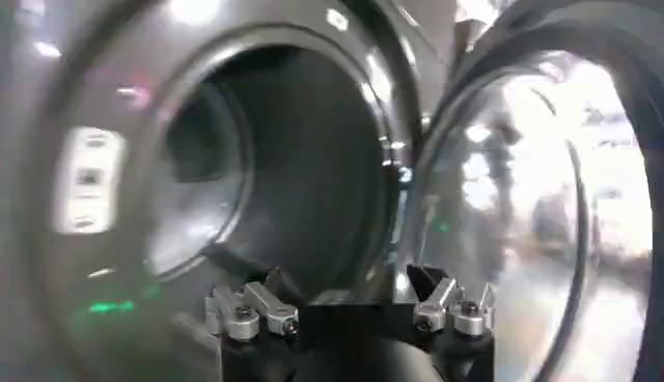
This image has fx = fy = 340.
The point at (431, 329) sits 127 millimetres from the camera.
